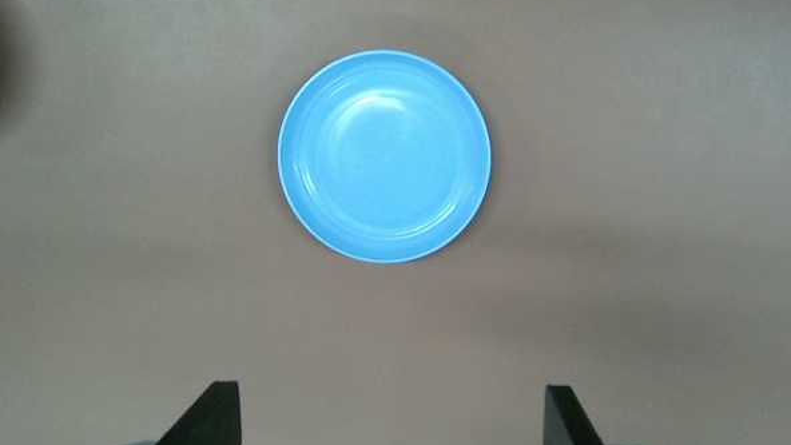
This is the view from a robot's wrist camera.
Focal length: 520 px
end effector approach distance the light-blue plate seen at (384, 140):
14 inches
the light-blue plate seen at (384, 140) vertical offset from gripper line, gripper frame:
up: 3 inches
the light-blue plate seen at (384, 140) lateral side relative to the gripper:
left
